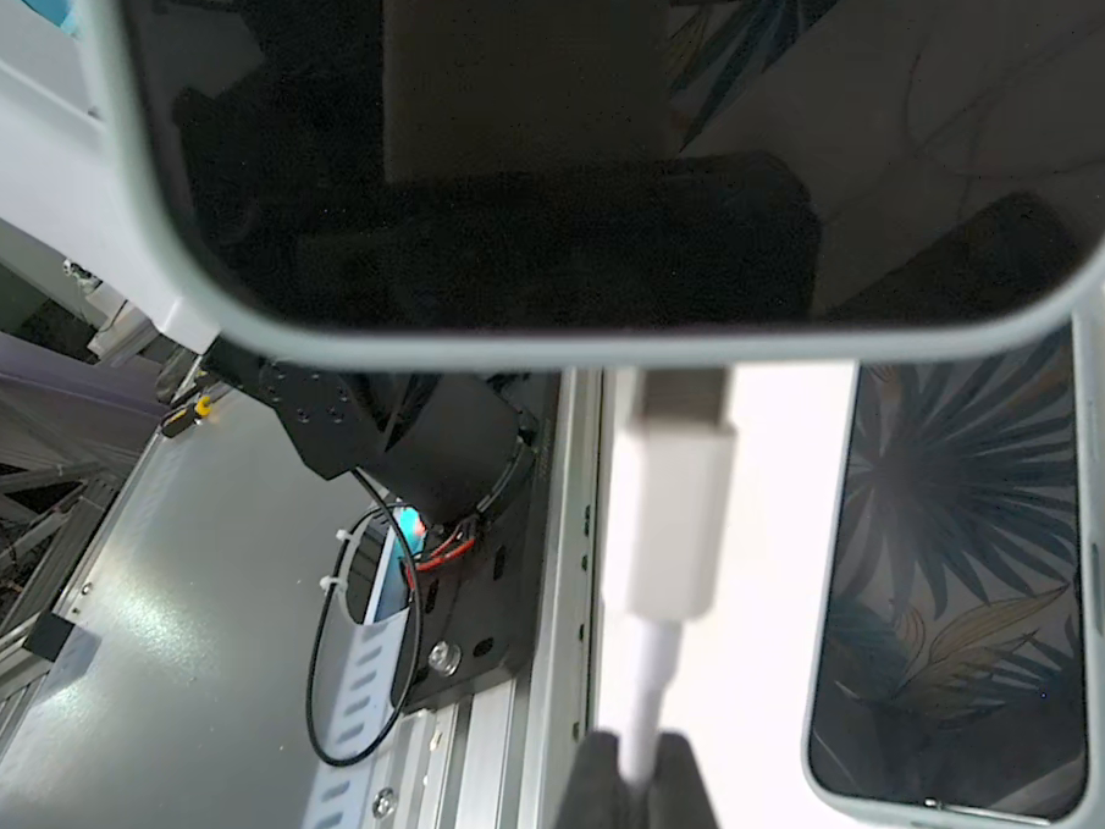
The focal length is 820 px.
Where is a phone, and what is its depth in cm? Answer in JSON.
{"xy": [955, 725], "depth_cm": 19.6}
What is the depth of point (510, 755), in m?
0.29
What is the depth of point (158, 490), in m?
0.73
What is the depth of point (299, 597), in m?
0.45
